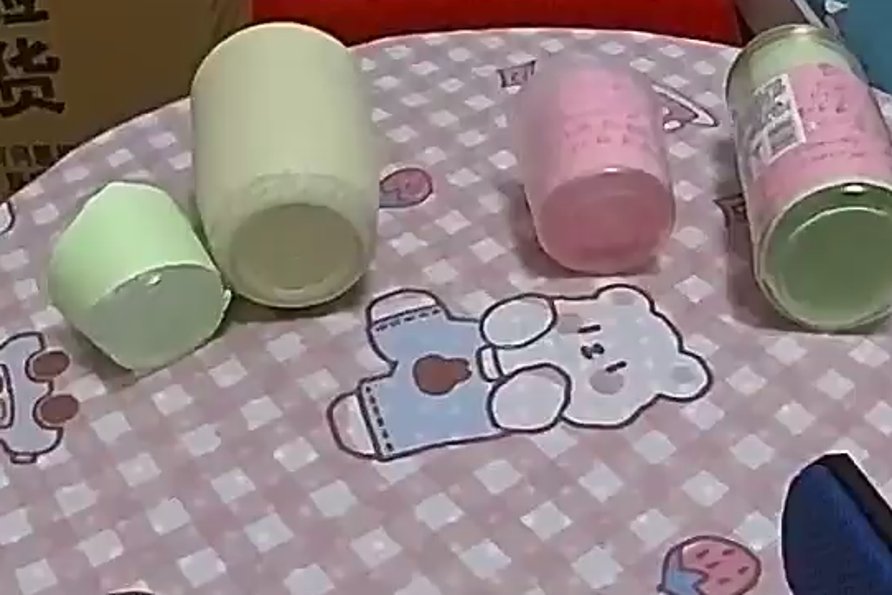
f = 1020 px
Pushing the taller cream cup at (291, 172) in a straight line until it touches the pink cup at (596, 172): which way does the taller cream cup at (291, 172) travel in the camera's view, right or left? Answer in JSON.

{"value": "right"}

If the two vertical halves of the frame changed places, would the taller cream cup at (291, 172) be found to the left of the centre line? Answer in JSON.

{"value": "no"}

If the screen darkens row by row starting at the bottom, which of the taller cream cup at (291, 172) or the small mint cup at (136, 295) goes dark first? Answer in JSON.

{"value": "the small mint cup"}

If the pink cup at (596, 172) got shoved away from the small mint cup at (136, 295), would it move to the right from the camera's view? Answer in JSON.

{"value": "yes"}

